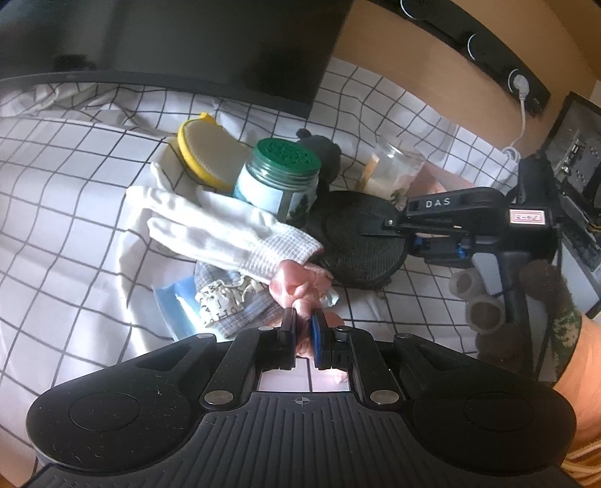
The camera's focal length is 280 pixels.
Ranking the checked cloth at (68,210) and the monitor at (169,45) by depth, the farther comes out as the monitor.
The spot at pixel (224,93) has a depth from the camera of 307 millimeters.
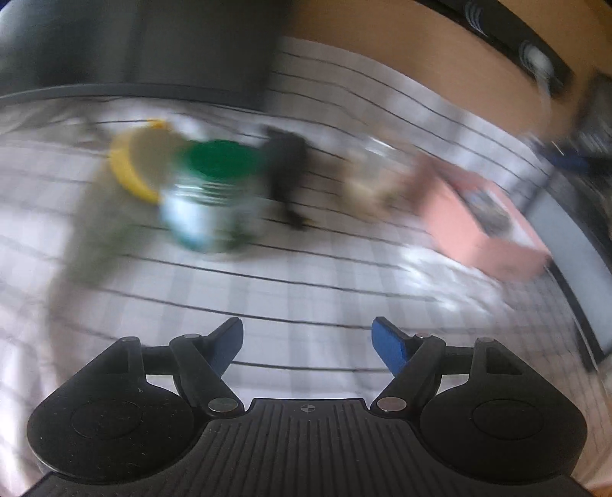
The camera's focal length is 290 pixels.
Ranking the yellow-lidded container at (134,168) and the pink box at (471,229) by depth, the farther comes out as the pink box.
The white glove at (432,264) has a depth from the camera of 324 millimeters.
